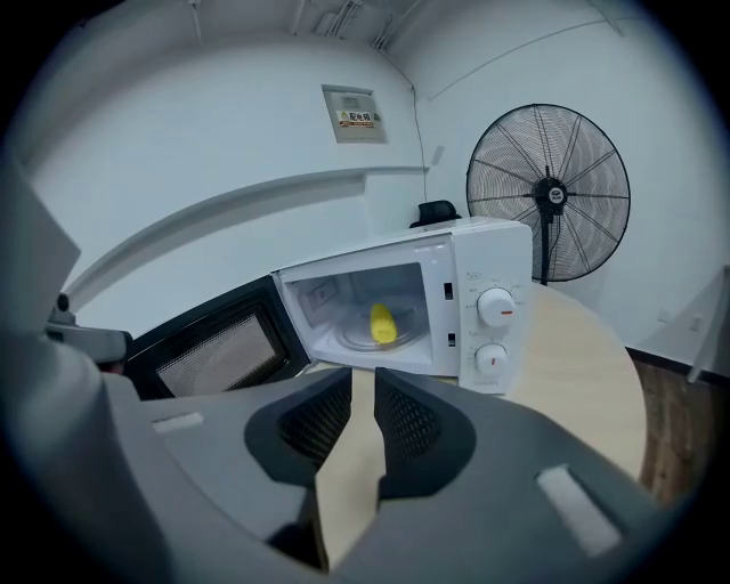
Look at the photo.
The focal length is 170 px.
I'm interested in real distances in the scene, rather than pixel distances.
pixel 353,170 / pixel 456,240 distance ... 119.0 centimetres
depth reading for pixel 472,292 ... 17.1 centimetres
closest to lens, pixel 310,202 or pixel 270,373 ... pixel 270,373
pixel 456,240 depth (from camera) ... 16.0 centimetres
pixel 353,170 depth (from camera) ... 105.7 centimetres
